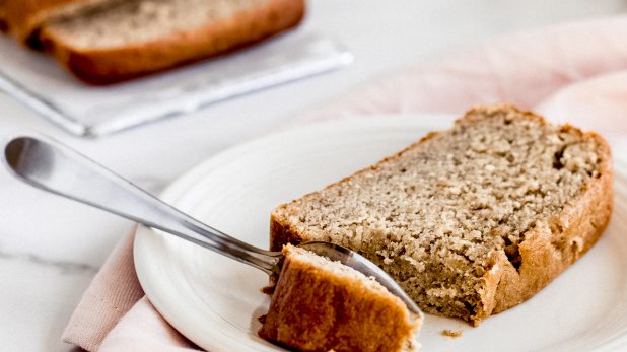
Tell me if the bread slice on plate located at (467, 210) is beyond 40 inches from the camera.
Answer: nope
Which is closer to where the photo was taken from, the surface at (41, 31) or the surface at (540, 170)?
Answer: the surface at (540, 170)
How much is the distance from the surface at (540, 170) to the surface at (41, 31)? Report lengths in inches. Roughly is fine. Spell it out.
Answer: ten inches
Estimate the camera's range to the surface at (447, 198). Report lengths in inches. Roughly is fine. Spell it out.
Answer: twenty-four inches
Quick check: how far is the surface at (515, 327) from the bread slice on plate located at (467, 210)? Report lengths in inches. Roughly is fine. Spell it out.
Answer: two inches
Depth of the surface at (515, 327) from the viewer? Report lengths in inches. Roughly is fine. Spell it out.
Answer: twenty-three inches
